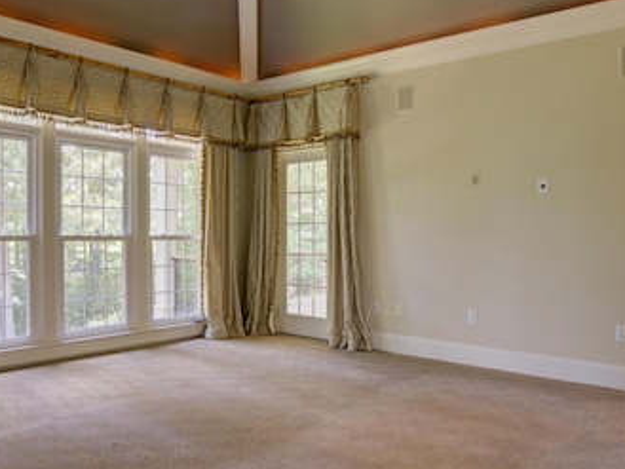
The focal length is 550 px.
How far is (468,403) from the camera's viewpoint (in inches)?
149

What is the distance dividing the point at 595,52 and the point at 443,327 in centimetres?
256

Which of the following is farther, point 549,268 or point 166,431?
point 549,268

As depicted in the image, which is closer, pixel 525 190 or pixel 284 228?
pixel 525 190

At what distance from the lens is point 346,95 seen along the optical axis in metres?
5.50

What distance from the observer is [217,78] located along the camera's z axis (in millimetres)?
6063

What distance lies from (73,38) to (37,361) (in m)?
2.84

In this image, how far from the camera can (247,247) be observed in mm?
6477

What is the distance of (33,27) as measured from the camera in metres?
4.60

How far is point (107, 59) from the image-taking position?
16.9 ft

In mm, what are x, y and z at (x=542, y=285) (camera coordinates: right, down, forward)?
(1849, 415, 4453)

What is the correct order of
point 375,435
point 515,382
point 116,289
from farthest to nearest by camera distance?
point 116,289
point 515,382
point 375,435

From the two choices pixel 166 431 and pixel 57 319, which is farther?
pixel 57 319

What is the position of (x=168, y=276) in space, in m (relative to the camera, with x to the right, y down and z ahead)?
(-1.56, 0.45, 5.95)

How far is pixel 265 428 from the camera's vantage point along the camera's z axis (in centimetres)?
331

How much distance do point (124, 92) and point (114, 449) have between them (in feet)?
11.3

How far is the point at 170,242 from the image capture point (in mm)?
5961

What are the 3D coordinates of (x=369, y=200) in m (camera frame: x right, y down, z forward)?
(0.57, -0.34, 5.54)

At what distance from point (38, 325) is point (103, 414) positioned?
1.73 m

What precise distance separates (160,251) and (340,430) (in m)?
3.31

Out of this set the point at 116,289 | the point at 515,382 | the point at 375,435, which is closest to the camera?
the point at 375,435

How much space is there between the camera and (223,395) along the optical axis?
3.96 metres

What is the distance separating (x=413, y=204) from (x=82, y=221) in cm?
311
